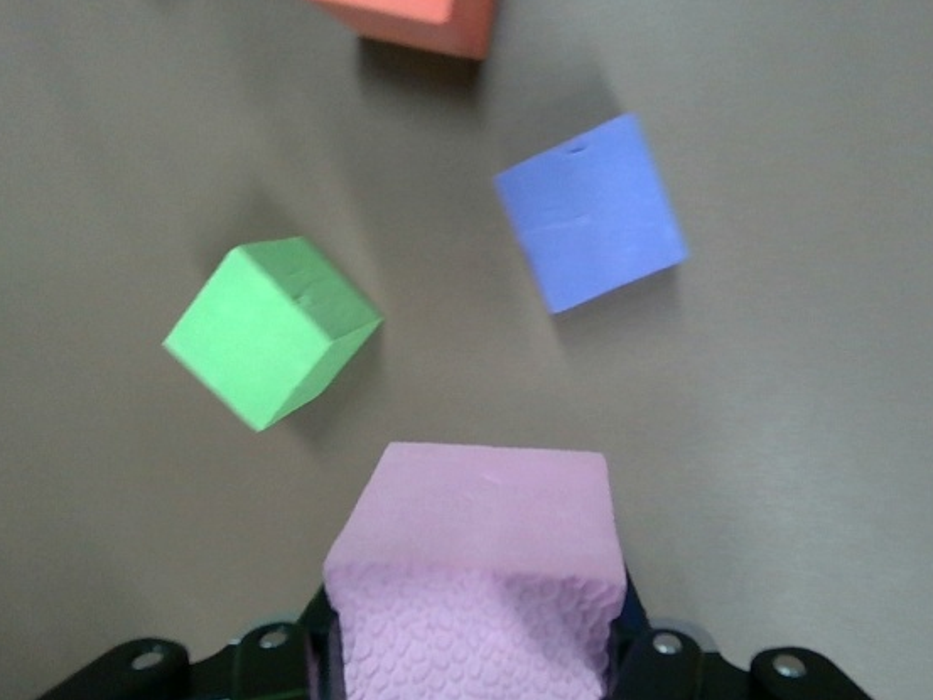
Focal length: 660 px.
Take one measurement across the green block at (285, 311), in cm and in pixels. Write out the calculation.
Real size ≈ 8.4 cm
Edge pixels: (211, 391), (330, 263)
Apparent size = √((330 − 211)² + (391 − 263)²) = 175 px
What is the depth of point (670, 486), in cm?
33.6
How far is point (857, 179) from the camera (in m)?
0.291
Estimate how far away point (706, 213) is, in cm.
30.4
